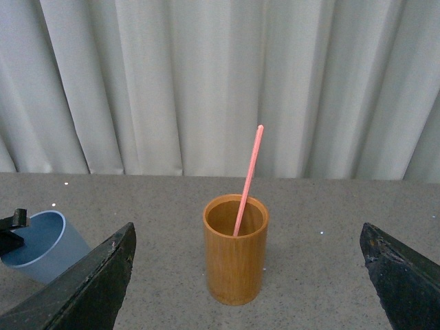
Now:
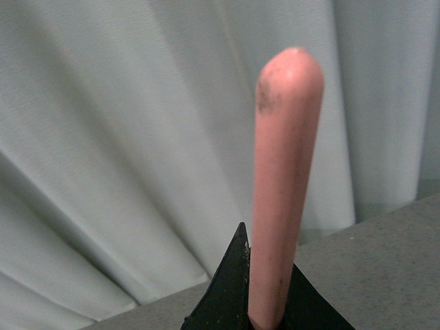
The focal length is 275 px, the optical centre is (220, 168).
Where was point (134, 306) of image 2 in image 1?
[121, 173]
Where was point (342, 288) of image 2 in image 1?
[271, 201]
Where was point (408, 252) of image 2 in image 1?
[324, 198]
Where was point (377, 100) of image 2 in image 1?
[340, 89]
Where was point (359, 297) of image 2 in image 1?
[280, 207]
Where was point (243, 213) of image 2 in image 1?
[228, 123]
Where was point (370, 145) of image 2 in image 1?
[328, 124]
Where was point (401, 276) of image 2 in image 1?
[312, 206]
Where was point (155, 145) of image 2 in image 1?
[196, 49]
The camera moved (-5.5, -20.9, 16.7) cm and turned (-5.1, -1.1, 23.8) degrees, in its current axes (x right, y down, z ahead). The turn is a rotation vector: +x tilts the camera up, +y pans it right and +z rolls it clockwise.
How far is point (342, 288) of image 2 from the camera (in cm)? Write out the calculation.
Match in image 1: (271, 201)
Lens distortion: small
Without the rotation = (271, 201) rotated by (5.1, 1.1, -23.8) degrees = (280, 153)
Disparity in y = 153 − 288 = -135 px
Pixels from centre = 153 − 168 = -15 px
Depth = (focal length × move down − pixels from centre × move ahead) ÷ disparity = (275 × (-20.9) − (-15) × 16.7) ÷ (-135) = (-5747.5 − (-250.5)) ÷ (-135) = -5497 ÷ (-135) = 40.7 cm
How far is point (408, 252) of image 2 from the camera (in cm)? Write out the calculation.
Match in image 1: (324, 198)
Lens distortion: small
Without the rotation = (324, 198) rotated by (5.1, 1.1, -23.8) degrees = (328, 128)
Disparity in y = 128 − 252 = -124 px
Pixels from centre = 128 − 168 = -40 px
Depth = (focal length × move down − pixels from centre × move ahead) ÷ disparity = (275 × (-20.9) − (-40) × 16.7) ÷ (-124) = (-5747.5 − (-668)) ÷ (-124) = -5079.5 ÷ (-124) = 41.0 cm
